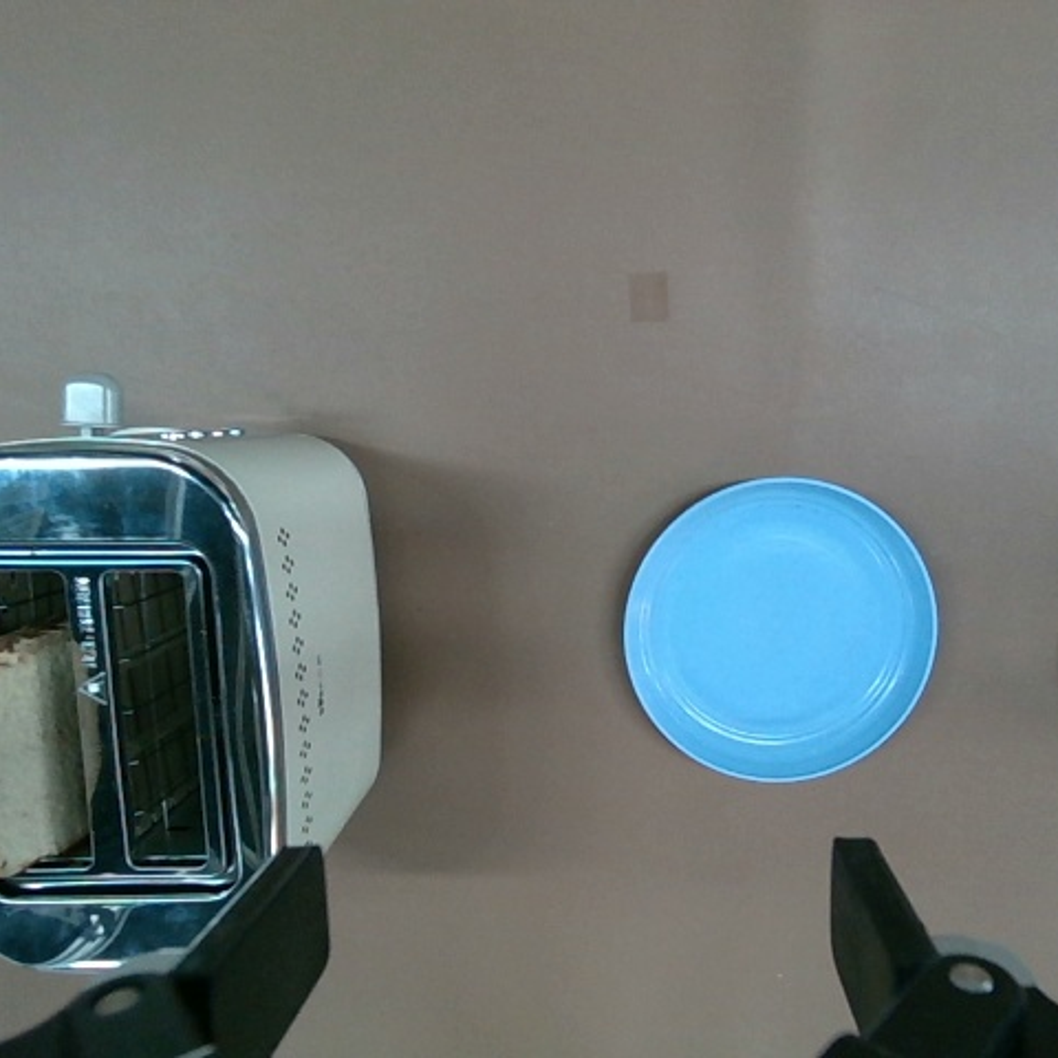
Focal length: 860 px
The blue plate @ x=781, y=605 is roughly 19.8 cm across.
For the blue plate @ x=781, y=605 versus the toaster @ x=199, y=556, closer to the camera is the toaster.
